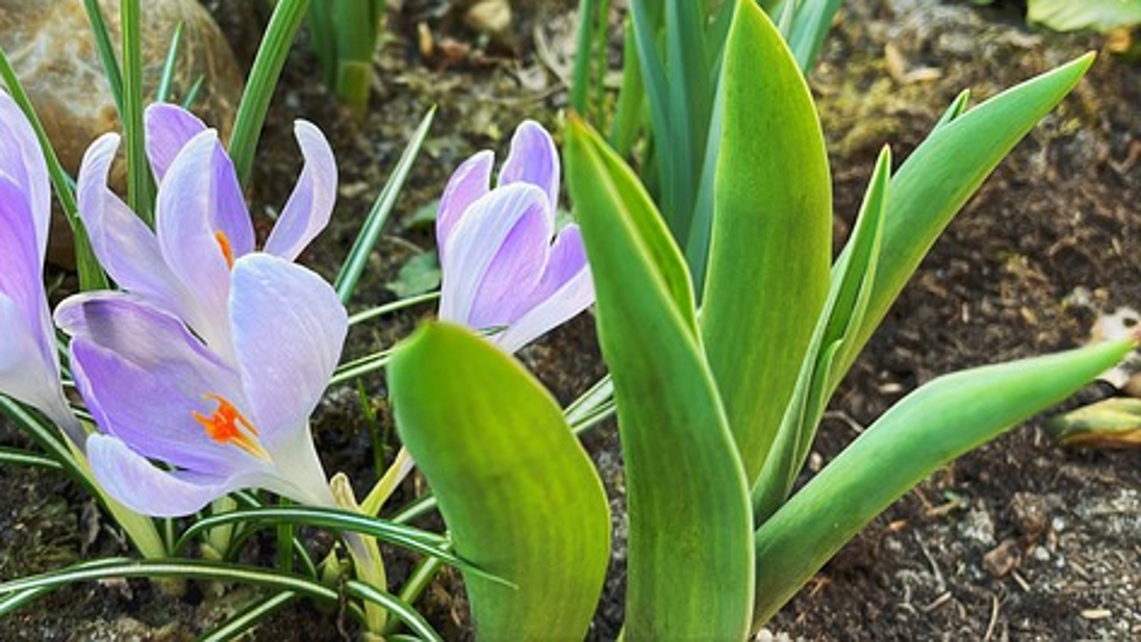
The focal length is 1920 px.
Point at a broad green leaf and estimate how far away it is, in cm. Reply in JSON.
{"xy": [765, 235], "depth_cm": 36.7}
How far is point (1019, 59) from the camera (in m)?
0.683
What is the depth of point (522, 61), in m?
0.707
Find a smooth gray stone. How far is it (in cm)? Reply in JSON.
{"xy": [18, 3], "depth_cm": 55.0}
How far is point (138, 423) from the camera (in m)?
0.367
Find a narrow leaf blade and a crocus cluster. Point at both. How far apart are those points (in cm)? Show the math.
Narrow leaf blade: pixel (910, 457), depth ≈ 34.6 cm
Crocus cluster: pixel (172, 302), depth ≈ 39.0 cm
Gap across the image ≈ 14.0 cm
Depth gap = 39.0 - 34.6 = 4.4 cm
Total distance = sqrt(gap across the image^2 + depth gap^2) = sqrt(14.0^2 + 4.4^2) = 14.7 cm
